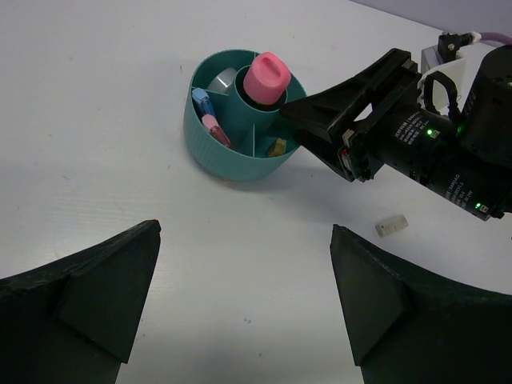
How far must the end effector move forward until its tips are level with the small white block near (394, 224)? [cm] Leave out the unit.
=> 18.7
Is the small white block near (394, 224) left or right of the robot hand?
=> right
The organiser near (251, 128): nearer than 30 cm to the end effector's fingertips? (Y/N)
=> Y
